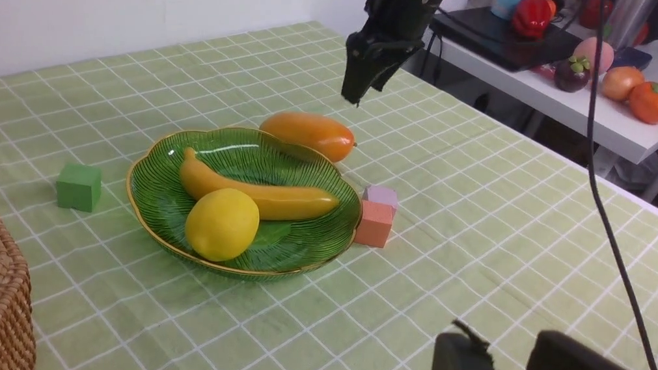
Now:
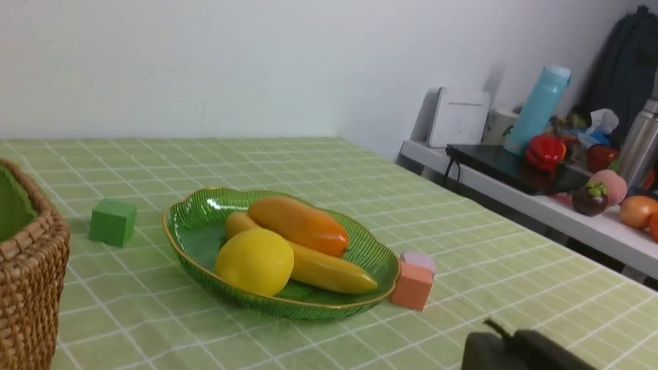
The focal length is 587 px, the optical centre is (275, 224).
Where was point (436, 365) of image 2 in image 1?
[391, 310]
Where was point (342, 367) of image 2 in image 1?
[303, 325]
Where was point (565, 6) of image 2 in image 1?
out of view
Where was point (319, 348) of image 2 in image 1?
[283, 307]
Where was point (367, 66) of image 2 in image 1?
out of view
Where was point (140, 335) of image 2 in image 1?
[115, 316]
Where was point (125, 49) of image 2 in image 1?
out of view
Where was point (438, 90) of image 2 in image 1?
out of view
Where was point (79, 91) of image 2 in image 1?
[28, 21]
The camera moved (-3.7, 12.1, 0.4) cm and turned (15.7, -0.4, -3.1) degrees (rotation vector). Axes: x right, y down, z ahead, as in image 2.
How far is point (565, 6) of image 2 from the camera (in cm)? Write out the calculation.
Same point in image 1: out of view, so can't triangulate
Depth by eye ≈ 161.7 cm
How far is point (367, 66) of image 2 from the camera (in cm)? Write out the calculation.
Same point in image 1: out of view, so can't triangulate
Depth by eye ≈ 119.3 cm
